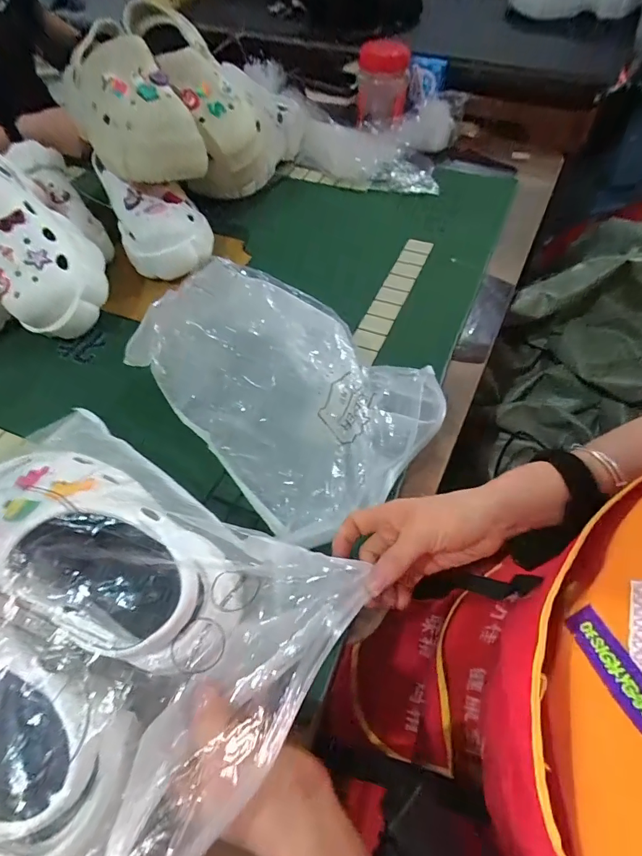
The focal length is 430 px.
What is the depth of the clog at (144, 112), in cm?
57.6
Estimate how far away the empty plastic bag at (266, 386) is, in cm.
44.6
